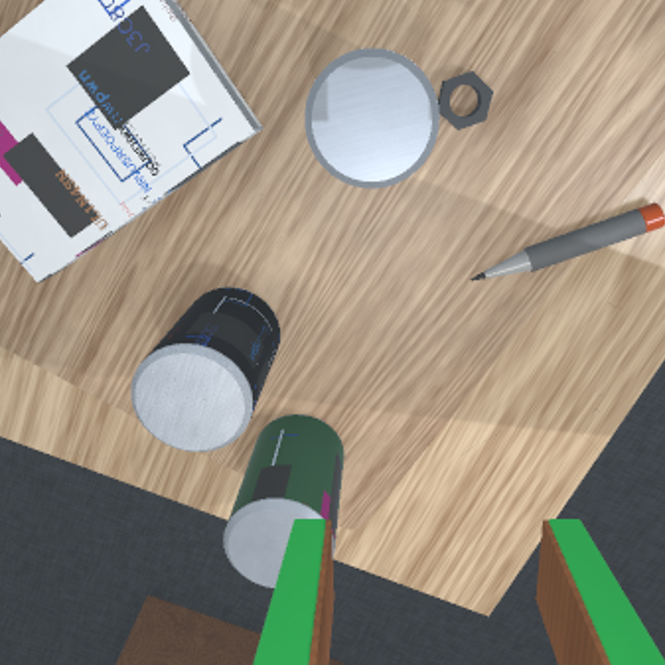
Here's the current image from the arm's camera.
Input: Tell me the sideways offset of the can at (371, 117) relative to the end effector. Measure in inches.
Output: That's 0.5 in to the left.
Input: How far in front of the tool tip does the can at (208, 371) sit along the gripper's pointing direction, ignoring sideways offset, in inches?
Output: About 8.9 in along the axis.
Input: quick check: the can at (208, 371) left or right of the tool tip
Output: My answer: left.
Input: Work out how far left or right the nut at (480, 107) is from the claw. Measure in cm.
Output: Around 5.8 cm to the right.
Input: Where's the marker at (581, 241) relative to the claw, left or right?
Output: Right.
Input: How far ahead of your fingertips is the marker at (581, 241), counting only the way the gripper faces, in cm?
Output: 31.3 cm.
